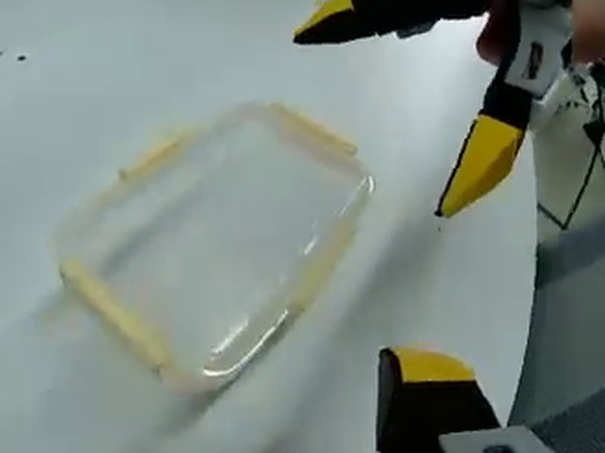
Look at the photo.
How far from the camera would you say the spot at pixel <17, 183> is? 24 cm
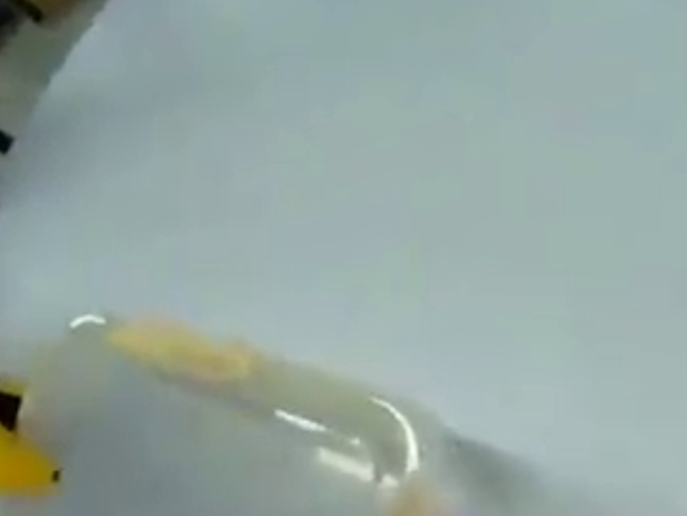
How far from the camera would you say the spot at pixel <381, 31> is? 32 cm
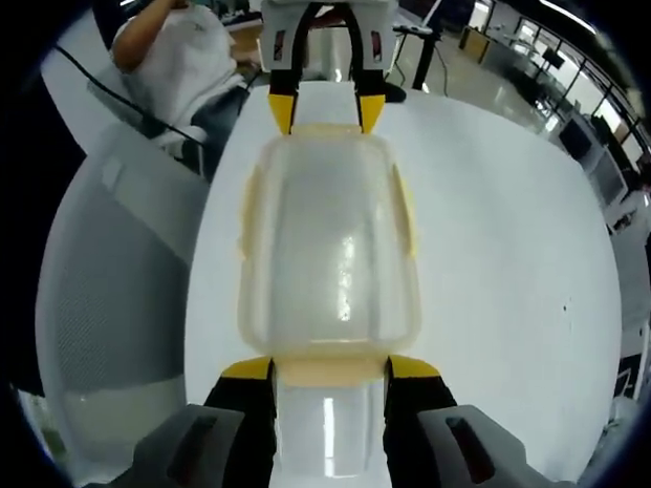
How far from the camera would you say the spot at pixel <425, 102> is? 37 cm
